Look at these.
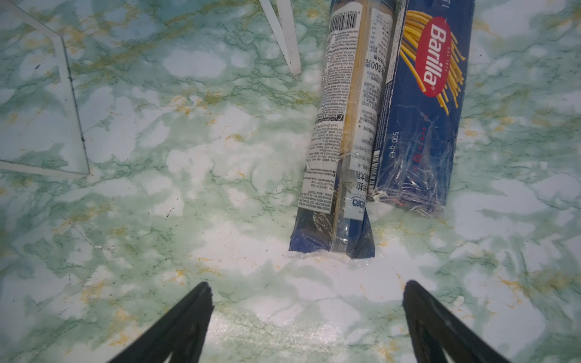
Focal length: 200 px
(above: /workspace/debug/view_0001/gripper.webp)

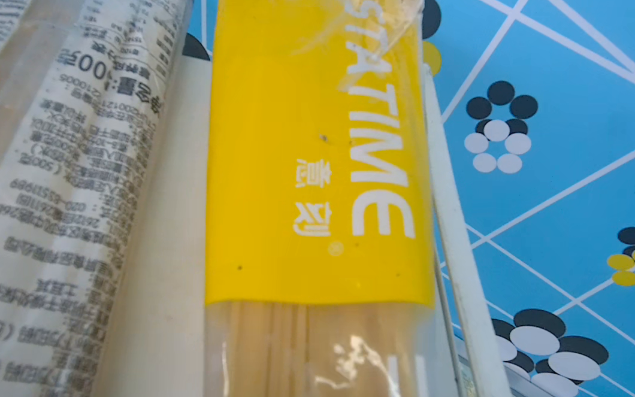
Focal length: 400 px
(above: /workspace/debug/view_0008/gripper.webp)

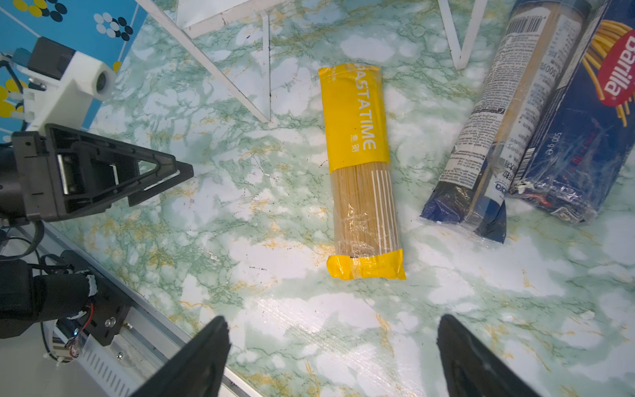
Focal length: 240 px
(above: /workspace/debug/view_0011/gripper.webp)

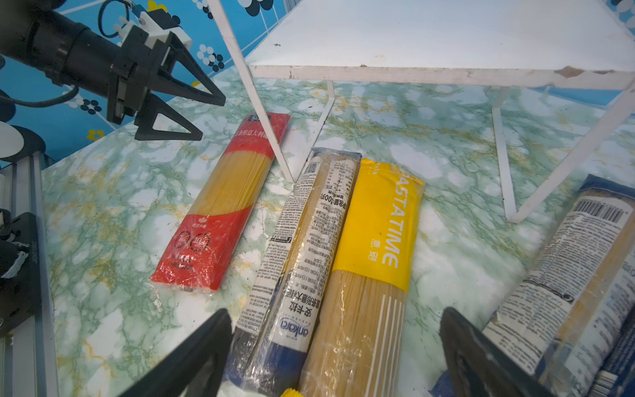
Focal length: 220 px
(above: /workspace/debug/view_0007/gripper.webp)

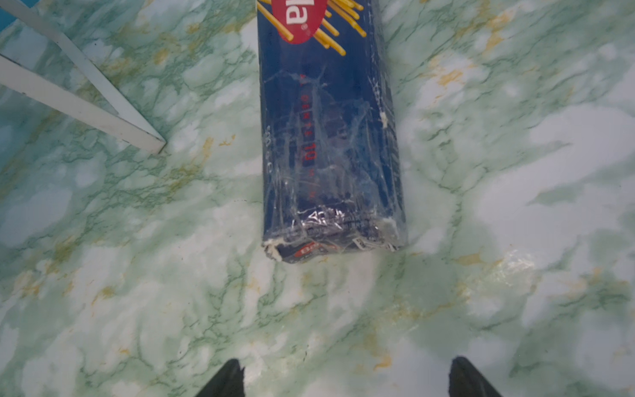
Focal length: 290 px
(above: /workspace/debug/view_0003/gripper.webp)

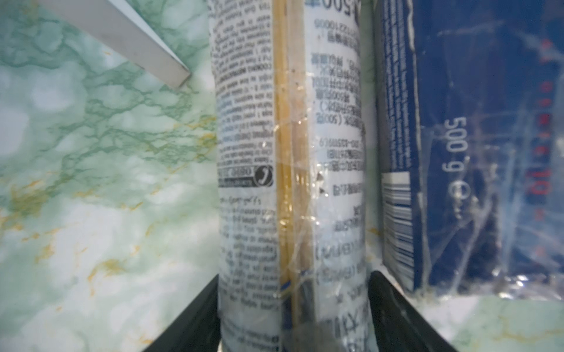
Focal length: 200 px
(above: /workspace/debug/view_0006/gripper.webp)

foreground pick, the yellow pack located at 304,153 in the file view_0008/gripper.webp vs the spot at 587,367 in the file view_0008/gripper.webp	The yellow pack located at 304,153 in the file view_0008/gripper.webp.
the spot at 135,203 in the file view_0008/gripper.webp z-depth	5.0 in.
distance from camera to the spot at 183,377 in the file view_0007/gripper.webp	2.4 in.
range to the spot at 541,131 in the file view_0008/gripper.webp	13.2 in.
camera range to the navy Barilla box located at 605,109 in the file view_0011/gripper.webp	7.7 in.
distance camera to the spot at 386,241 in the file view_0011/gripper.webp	9.8 in.
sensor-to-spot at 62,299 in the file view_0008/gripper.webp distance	3.8 in.
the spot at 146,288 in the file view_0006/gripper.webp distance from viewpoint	4.1 in.
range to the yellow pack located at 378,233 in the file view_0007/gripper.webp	9.3 in.
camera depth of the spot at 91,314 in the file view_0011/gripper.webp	15.8 in.
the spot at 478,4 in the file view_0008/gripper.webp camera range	11.7 in.
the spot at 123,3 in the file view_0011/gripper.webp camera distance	23.1 in.
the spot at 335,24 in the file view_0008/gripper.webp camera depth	4.2 in.
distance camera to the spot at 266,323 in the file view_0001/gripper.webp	8.0 in.
